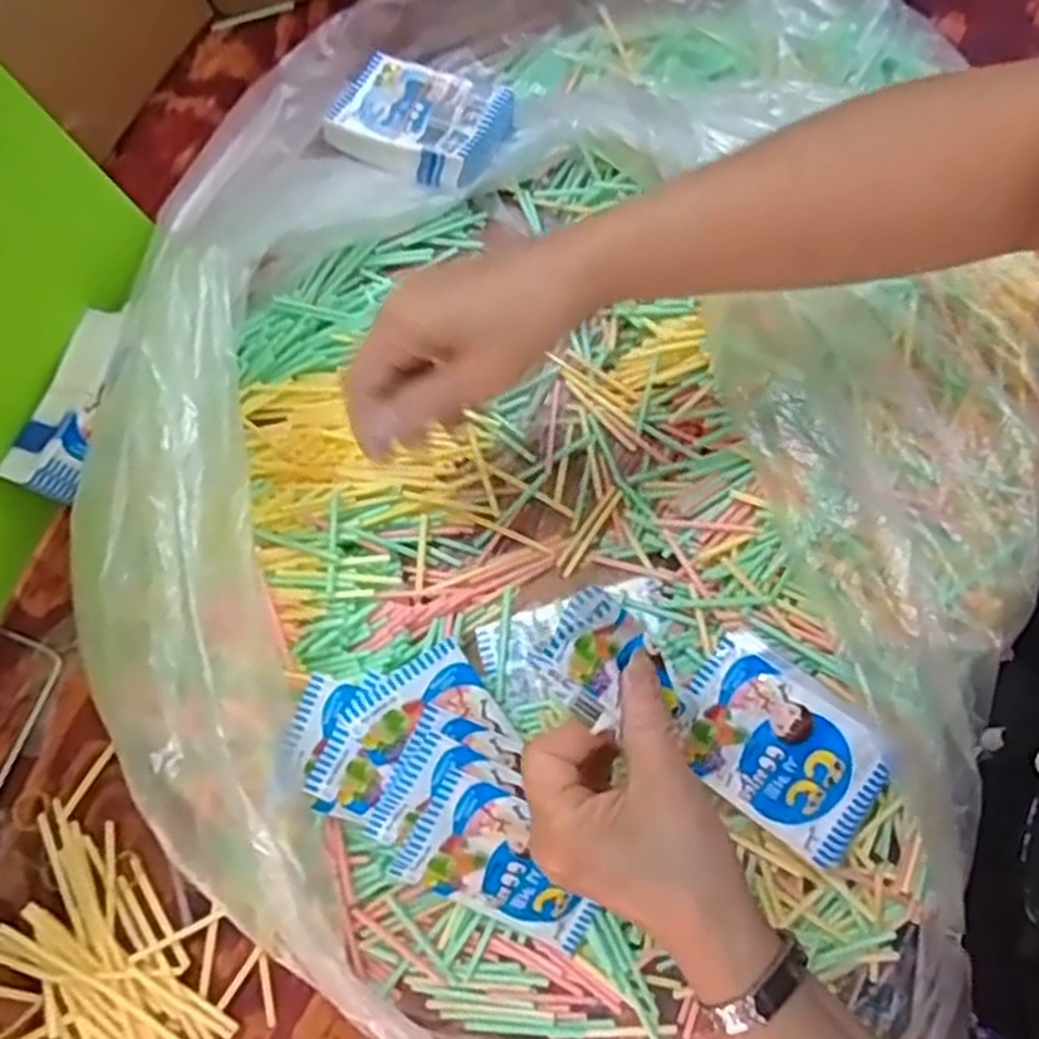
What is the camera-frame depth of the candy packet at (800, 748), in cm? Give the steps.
Edge pixels: (692, 680), (871, 815)
Physical size parallel to the image plane ≈ 11.4 cm
Apparent size = √((871 - 692)² + (815 - 680)²) = 224 px
Focal length ≈ 870 px
Distance from the camera = focal length × physical size / apparent size = 870 × 11.4 / 224 = 44.3 cm
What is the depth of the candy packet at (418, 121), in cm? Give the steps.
Edge pixels: (344, 88), (499, 151)
Physical size parallel to the image plane ≈ 10.7 cm
Apparent size = √((499 - 344)² + (151 - 88)²) = 167 px
Distance from the camera = focal length × physical size / apparent size = 870 × 10.7 / 167 = 55.7 cm
